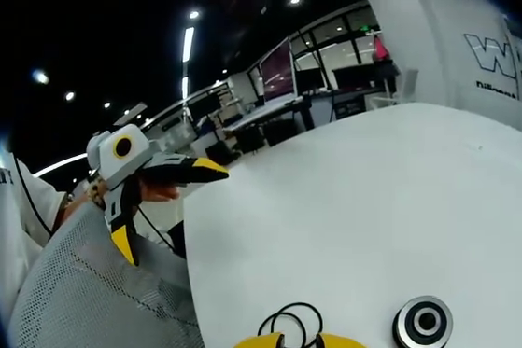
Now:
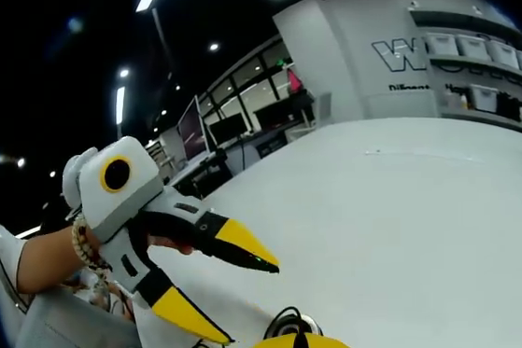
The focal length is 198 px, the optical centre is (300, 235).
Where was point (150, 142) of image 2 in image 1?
[217, 82]
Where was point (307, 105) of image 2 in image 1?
[391, 76]
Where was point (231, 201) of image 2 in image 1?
[321, 149]
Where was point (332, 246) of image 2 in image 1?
[453, 235]
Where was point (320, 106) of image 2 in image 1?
[406, 81]
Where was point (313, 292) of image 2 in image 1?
[436, 280]
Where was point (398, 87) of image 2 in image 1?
[485, 85]
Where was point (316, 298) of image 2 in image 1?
[439, 288]
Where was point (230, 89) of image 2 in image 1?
[308, 43]
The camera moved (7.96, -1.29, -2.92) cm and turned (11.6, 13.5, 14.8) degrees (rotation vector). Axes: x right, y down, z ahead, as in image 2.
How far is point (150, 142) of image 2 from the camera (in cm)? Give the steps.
Match in image 1: (217, 82)
Lens distortion: too large to triangulate
Depth ≈ 370.2 cm
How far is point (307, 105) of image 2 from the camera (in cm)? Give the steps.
Match in image 1: (391, 76)
Lens distortion: too large to triangulate
Depth ≈ 206.9 cm
